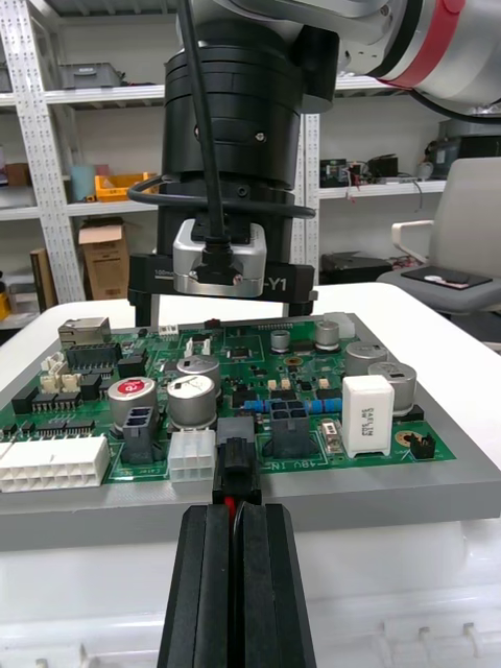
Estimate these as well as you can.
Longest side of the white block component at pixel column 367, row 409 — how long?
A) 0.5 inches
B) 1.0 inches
B)
